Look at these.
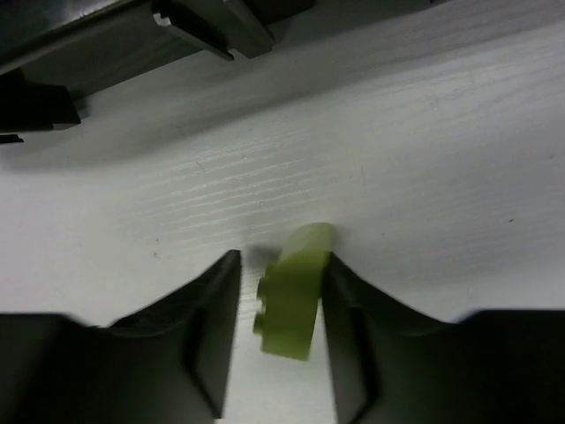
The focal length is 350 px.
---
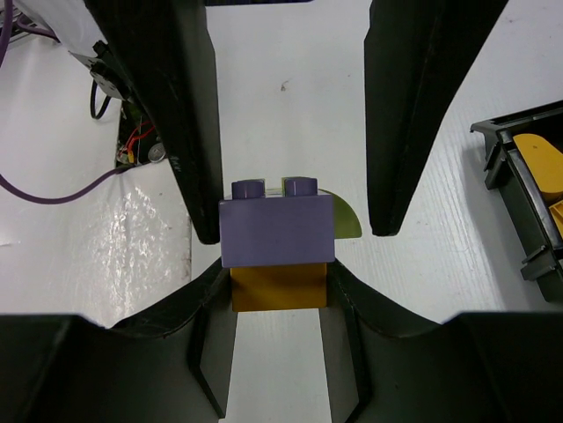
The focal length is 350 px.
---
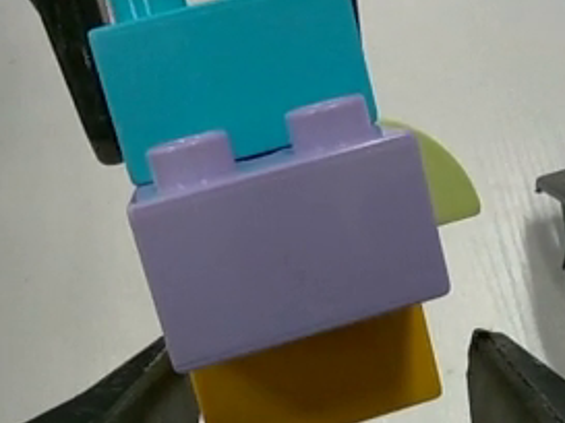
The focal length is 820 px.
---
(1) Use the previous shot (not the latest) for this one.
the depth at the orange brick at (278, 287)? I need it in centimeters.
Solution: 11.5cm
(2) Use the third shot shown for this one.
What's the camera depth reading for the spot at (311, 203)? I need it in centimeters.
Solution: 8.8cm
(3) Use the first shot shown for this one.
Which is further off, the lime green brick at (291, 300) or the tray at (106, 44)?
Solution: the lime green brick
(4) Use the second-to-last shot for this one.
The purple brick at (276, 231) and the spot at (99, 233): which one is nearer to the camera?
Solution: the purple brick at (276, 231)
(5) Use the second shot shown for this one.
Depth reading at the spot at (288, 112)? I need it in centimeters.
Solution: 44.7cm
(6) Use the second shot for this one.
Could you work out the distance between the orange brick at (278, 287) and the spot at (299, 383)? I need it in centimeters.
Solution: 25.9cm
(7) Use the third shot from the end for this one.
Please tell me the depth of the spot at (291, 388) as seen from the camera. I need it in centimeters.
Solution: 17.3cm
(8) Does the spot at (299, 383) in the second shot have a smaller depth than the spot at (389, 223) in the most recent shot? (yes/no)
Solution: no
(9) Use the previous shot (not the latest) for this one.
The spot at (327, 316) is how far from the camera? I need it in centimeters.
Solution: 11.4cm
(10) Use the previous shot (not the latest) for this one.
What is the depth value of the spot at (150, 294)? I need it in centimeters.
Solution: 41.8cm
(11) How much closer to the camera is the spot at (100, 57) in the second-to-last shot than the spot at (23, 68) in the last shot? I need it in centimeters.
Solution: 17.2cm
